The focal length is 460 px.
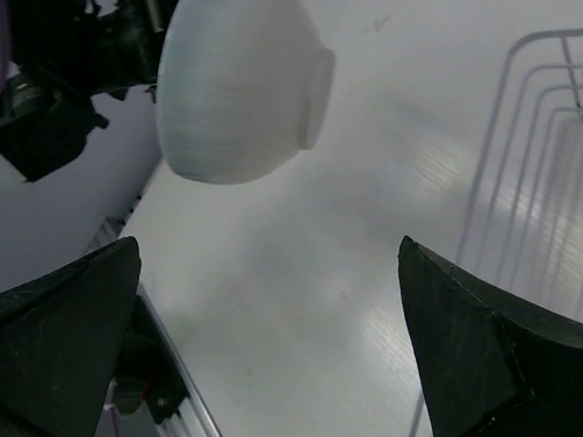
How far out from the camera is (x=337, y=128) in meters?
0.57

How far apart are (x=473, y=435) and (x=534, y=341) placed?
0.102ft

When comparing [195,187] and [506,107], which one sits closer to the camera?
[506,107]

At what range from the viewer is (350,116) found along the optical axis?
0.56 meters

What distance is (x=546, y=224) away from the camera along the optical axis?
1.308 feet

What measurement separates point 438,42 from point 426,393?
47.0 centimetres

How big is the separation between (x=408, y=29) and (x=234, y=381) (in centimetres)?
48.1

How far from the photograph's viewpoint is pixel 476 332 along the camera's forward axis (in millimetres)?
90

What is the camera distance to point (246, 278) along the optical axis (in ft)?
1.99

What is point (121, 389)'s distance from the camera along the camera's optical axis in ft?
2.16

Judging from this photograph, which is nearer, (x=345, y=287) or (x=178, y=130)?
(x=178, y=130)

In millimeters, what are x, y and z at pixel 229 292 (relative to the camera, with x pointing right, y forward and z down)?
(-84, 623, 99)

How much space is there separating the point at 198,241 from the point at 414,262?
0.58 metres

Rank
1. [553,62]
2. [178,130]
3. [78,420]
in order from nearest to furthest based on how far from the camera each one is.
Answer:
[78,420] → [178,130] → [553,62]

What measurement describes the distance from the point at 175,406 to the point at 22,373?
59.9 centimetres

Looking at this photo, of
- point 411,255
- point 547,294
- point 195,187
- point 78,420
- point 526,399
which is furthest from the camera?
point 195,187

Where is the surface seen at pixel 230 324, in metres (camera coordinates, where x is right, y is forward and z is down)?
(-0.080, 0.608, 0.139)

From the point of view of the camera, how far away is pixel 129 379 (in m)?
0.65

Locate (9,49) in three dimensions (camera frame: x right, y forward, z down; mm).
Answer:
(-187, 291, -112)

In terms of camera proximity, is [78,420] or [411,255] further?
[411,255]

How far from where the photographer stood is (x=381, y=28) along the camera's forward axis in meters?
0.56

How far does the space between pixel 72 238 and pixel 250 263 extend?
434mm

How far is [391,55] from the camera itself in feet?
1.77
